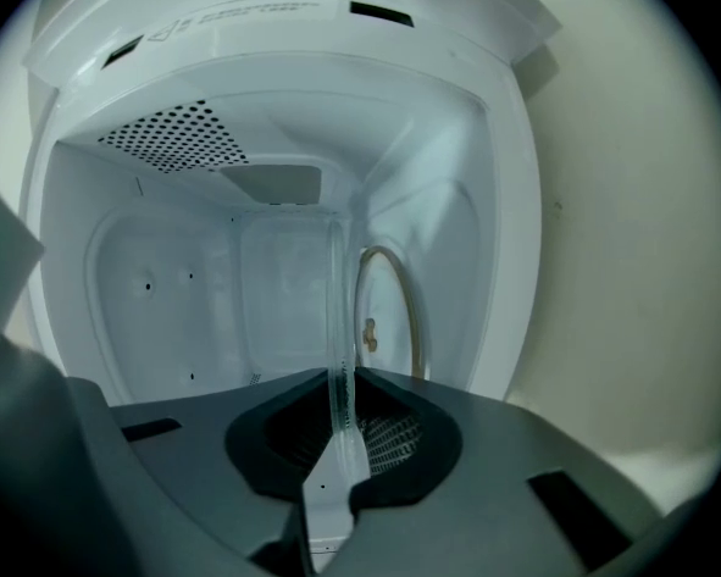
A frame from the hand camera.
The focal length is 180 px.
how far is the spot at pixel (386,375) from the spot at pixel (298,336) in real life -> 10 inches
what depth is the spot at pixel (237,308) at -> 10 inches
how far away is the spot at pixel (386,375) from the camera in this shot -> 4 inches
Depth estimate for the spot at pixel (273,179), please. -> 5 inches
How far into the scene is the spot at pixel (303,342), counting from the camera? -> 12 inches
